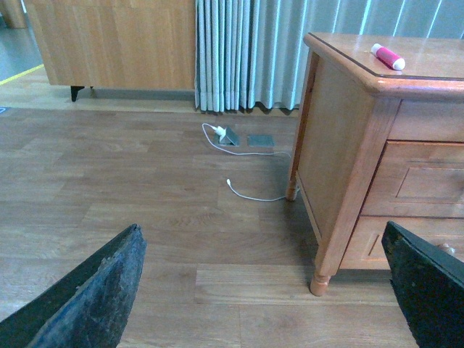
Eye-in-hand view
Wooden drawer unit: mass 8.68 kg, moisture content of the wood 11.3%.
(1) What forward distance along the gripper's axis separates the fingertips from the marker near (388, 57)?
Solution: Around 37.2 cm forward.
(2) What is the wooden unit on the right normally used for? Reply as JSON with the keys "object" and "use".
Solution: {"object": "wooden drawer unit", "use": "storing things"}
(3) lateral delta fingertips to the marker near (388, 57)
Solution: About 22.0 cm right.
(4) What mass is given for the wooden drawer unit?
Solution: 8.68 kg
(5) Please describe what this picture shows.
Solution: A room with a wood-look floor is seen between two dark gripper fingers, with a wooden drawer unit on the right, a white cable on the floor and a pale curtain and wooden furniture at the back.
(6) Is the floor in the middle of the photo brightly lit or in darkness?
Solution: It is fairly evenly lit, with no deep darkness.
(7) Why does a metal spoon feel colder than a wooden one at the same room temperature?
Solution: Metal conducts heat away from your hand faster than wood does.
